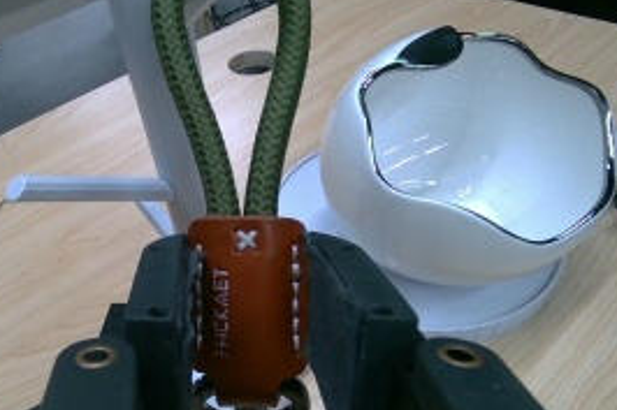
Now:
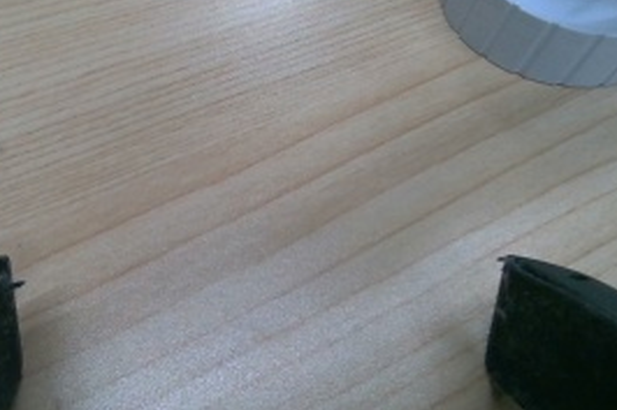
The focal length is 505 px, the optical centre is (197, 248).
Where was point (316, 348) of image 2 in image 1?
out of view
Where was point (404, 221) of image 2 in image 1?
out of view
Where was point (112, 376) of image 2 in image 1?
out of view
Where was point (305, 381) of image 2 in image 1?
out of view
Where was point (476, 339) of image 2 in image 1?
out of view
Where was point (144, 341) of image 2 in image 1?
out of view
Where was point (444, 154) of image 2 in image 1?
out of view
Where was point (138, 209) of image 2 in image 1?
out of view
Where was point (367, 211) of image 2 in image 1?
out of view
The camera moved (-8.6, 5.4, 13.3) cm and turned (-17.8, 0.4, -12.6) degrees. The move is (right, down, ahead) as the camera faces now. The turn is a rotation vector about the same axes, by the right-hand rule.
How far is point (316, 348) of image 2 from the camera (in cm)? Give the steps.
Match in image 1: out of view, so can't triangulate
Depth by eye: about 9.8 cm
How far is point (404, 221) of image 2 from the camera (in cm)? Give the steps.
Match in image 1: out of view, so can't triangulate
Depth by eye: about 11.1 cm
